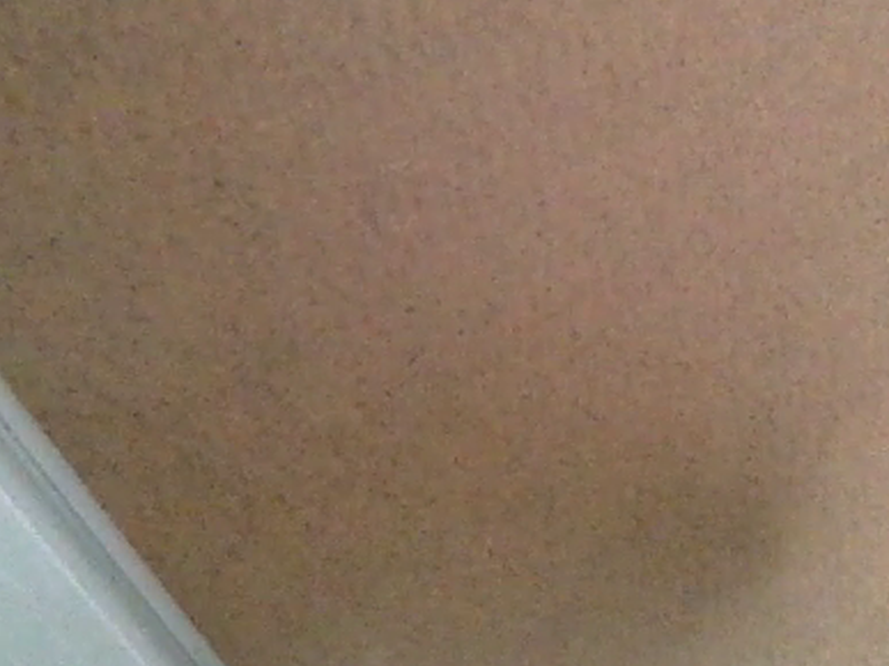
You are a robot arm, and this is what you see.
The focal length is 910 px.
1. Give the along-axis distance from the fingertip plane to the board seen at (593, 256). Reply in plain English.
The approach-axis offset between the TCP and the board seen at (593, 256) is 29mm.
2. In the hand cam, gripper up or down to aim squarely at the board seen at (593, 256)? Reply in plain English.
To aim directly at the board seen at (593, 256), the end effector must shift, in its own camera frame, up.
3. Sideways distance, fingertips to the board seen at (593, 256)? Reply in plain English.
The left/right displacement of the board seen at (593, 256) relative to the tool tip is 16mm right.
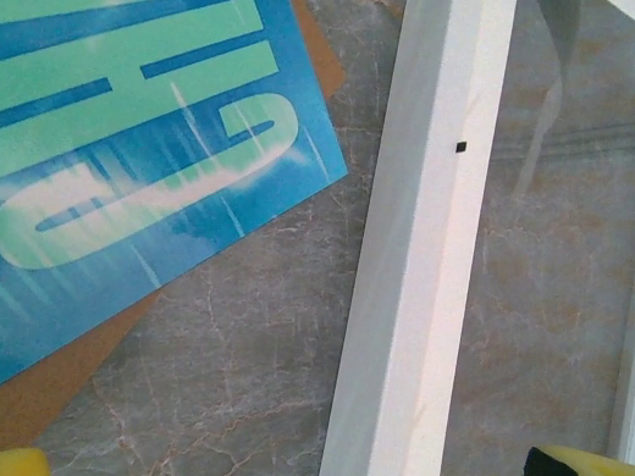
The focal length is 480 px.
4. Give the along-axis distance from the fingertip plane to the brown board seen at (15, 403). Reply in plain English.
The approach-axis offset between the TCP and the brown board seen at (15, 403) is 29mm.
5. Sideways distance, fingertips to the brown board seen at (15, 403)? Reply in plain English.
The left/right displacement of the brown board seen at (15, 403) relative to the tool tip is 70mm left.
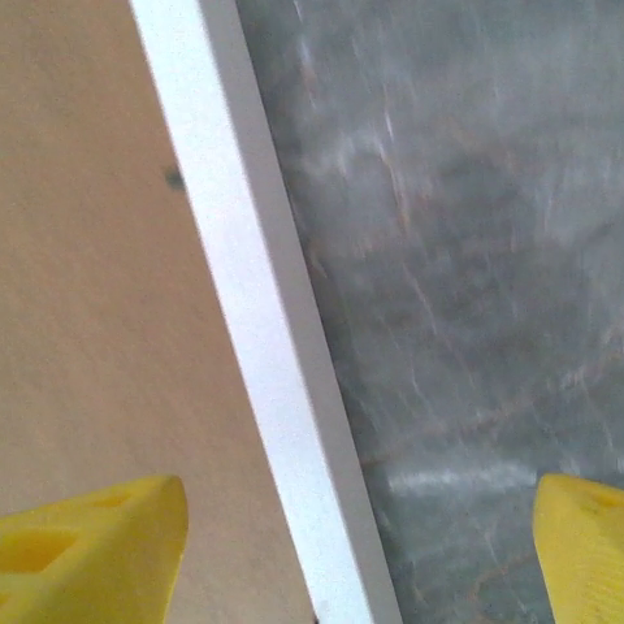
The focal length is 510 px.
6. Give the along-axis distance from the fingertip plane to the board seen at (65, 260). Reply in plain English.
The approach-axis offset between the TCP and the board seen at (65, 260) is 94mm.
7. Sideways distance, fingertips to the board seen at (65, 260)? Reply in plain English.
The left/right displacement of the board seen at (65, 260) relative to the tool tip is 100mm left.
